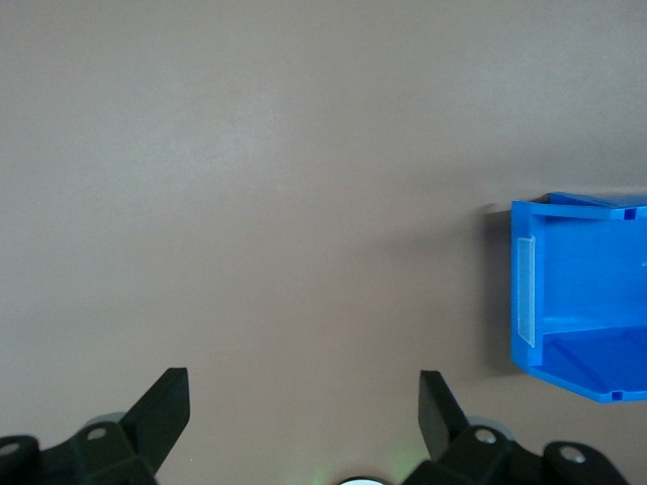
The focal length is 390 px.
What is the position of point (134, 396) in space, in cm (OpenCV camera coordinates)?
(-32.2, 25.2, 65.4)

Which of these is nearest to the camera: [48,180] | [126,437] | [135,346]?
[126,437]

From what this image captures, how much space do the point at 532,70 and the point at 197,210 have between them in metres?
0.511

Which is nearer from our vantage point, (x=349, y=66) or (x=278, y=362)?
(x=349, y=66)

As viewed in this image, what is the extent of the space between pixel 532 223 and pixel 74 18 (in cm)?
67.8

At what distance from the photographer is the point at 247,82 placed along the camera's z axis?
1.786ft

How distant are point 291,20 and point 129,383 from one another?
0.617 m

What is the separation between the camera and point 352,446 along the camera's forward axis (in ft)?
2.159

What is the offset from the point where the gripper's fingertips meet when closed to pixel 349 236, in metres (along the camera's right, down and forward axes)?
(0.044, -0.077, 0.423)

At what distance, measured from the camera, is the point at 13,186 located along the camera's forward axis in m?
0.587

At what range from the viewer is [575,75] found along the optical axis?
1.728 feet

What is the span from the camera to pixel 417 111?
0.545 m

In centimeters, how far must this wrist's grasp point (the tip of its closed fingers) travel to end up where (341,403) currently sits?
51.8

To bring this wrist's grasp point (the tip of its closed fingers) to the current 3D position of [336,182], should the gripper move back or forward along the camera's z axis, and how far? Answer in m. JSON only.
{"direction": "forward", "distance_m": 0.407}

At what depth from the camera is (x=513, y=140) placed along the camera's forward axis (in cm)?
54.8

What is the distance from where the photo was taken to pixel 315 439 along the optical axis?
65.8 cm

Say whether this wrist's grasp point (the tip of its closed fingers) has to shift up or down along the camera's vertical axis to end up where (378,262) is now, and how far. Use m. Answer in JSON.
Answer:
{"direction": "up", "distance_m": 0.039}

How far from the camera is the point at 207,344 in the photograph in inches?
24.74

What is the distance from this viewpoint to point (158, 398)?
0.418 ft

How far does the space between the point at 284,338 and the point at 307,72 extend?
0.399m

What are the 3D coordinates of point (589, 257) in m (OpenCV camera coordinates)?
(0.395, 0.016, 0.583)

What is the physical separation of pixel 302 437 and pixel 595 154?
62.7cm

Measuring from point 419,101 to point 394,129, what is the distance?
50 millimetres

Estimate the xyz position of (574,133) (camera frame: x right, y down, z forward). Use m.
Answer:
(0.347, -0.158, 0.542)

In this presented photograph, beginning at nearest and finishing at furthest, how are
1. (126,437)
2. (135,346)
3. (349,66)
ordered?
1. (126,437)
2. (349,66)
3. (135,346)

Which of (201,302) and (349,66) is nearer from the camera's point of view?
(349,66)

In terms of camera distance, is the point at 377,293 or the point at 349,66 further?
the point at 377,293
